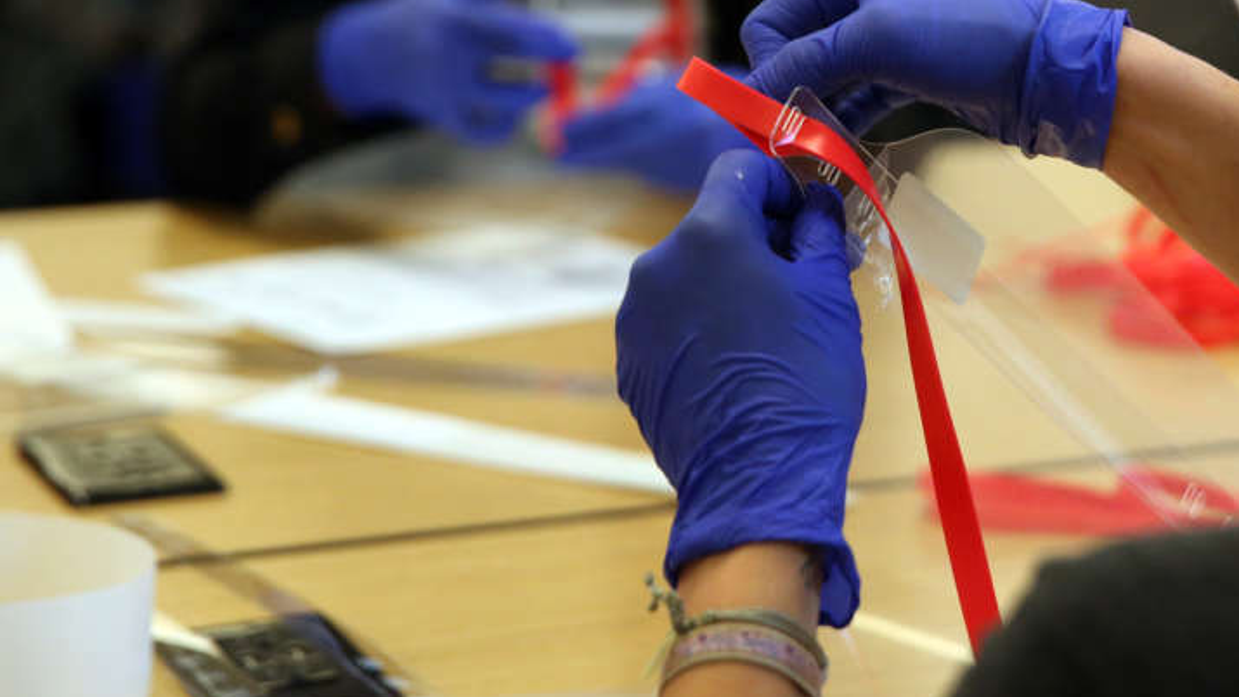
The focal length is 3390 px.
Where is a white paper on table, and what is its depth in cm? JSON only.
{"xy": [413, 286], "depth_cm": 166.8}
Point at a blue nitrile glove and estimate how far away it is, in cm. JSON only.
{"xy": [751, 370], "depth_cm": 120.4}
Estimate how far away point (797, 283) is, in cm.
121.8
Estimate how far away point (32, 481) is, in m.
1.398
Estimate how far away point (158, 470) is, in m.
1.410
